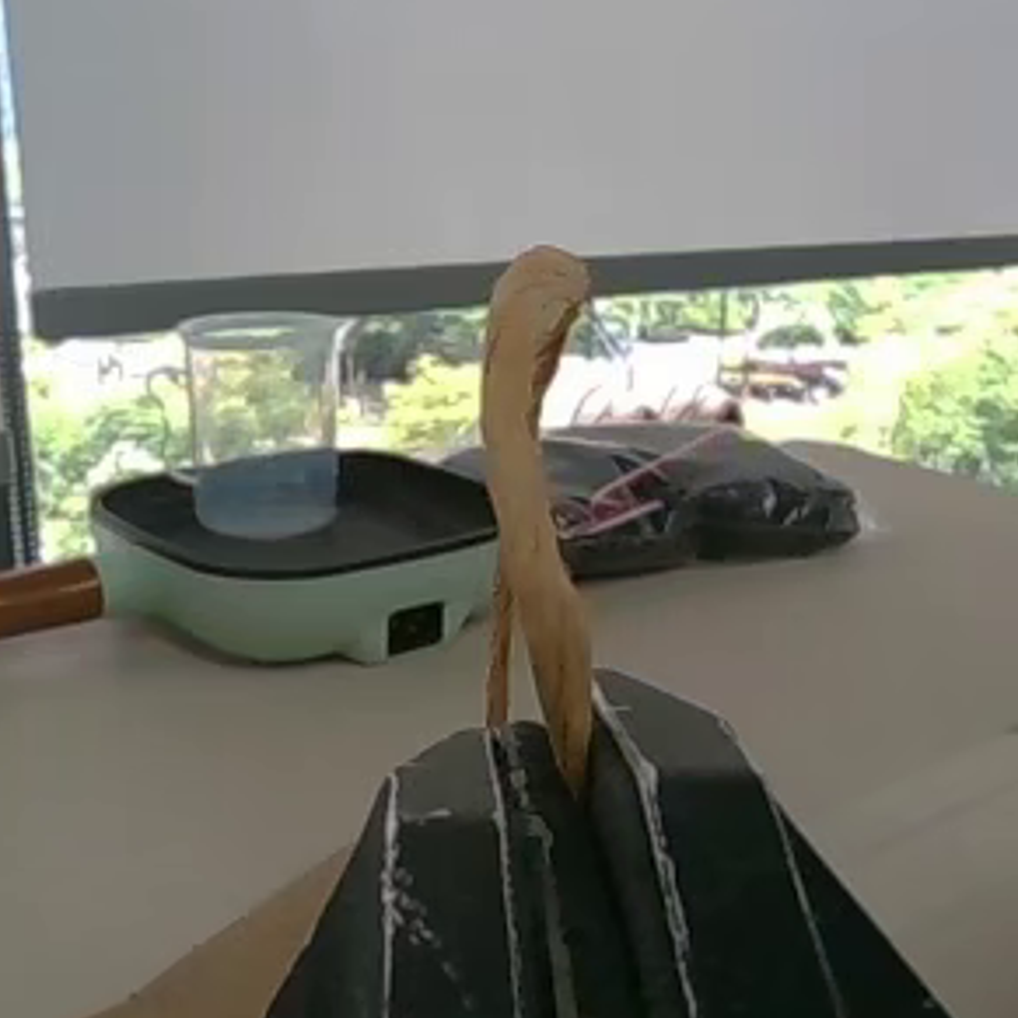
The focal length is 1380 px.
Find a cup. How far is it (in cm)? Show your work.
Position in the image: (264, 369)
Edges: (194, 425), (334, 425)
Size in pixels = 334 − 194 = 140 px
True size ≈ 6.4 cm
Distance = focal length × true size ÷ size in pixels = 1380 × 6.4 ÷ 140 = 63.1 cm
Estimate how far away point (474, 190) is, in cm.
85.7
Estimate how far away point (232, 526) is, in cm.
64.1
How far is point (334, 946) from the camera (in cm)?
6.9
